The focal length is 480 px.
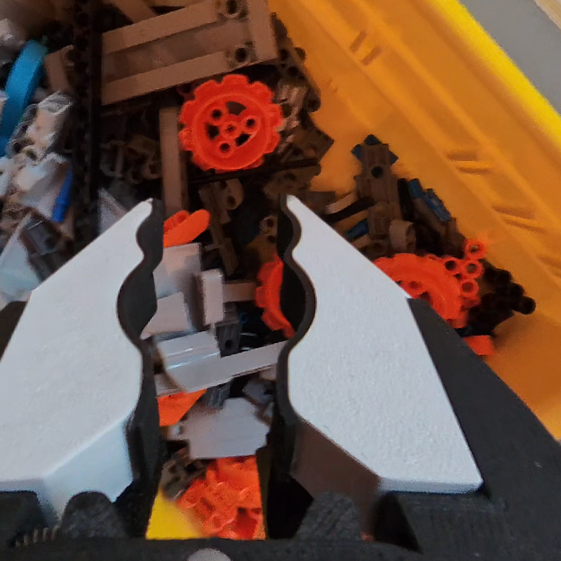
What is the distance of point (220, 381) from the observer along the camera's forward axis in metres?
0.185

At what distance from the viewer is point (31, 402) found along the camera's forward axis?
71 mm

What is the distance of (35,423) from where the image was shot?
0.068 meters

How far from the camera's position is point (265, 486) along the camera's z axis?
0.206 m

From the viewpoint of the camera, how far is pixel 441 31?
4.23 inches

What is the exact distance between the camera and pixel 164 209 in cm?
18.6

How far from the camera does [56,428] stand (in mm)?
68

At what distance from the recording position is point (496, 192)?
0.511 ft

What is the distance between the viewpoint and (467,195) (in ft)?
0.580
